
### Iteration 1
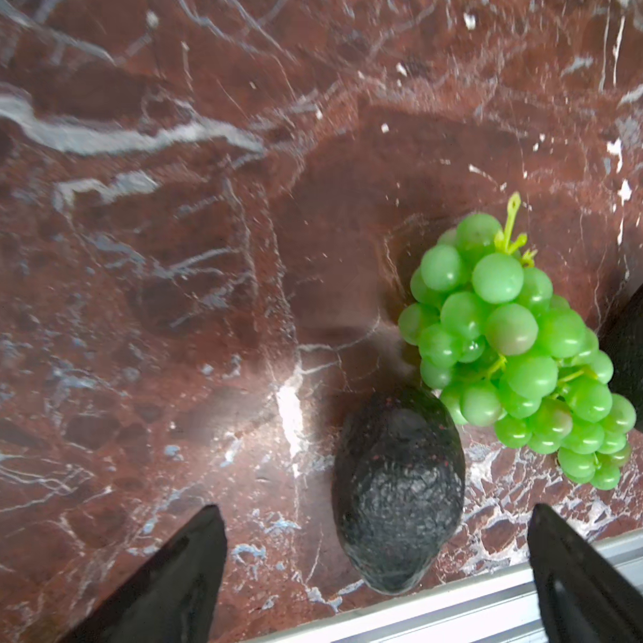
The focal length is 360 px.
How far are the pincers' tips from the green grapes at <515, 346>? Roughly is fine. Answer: 7cm

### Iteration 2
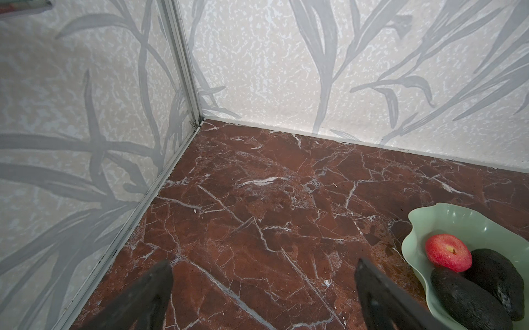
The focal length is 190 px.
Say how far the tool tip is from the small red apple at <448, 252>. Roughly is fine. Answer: 38cm
